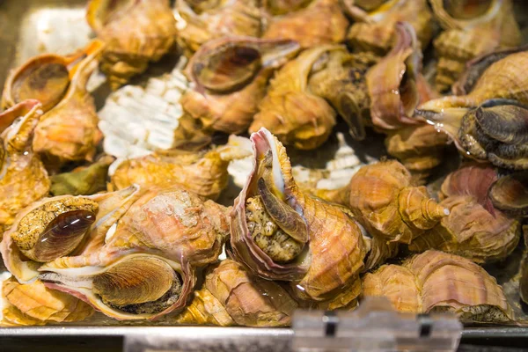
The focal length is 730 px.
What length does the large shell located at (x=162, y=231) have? 11.9 cm end to end.
